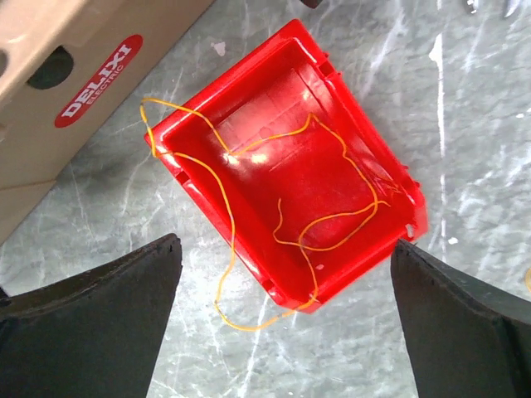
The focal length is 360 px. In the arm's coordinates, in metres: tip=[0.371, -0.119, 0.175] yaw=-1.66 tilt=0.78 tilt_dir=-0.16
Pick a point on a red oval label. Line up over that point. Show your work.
Red oval label: pixel (124, 53)
Going straight down, the gripper lands at: (282, 201)
Error right in the picture ≈ -0.099 m
Error up in the picture ≈ 0.101 m
Picture right, in the arm's axes = (cos(yaw), sin(yaw)) = (cos(-1.66), sin(-1.66)) = (-0.089, -0.996)
Picture up, in the arm's axes = (-sin(yaw), cos(yaw)) = (0.996, -0.089)
Move = error right × picture right + error up × picture up = -0.099 × (-0.089, -0.996) + 0.101 × (0.996, -0.089) = (0.109, 0.090) m
Goal = tip + move = (0.371, -0.119) + (0.109, 0.090) = (0.480, -0.029) m
Length of the move = √(0.109² + 0.090²) = 0.141 m
Lined up before moving (within 0.02 m)? 0.141 ≥ 0.02, so no
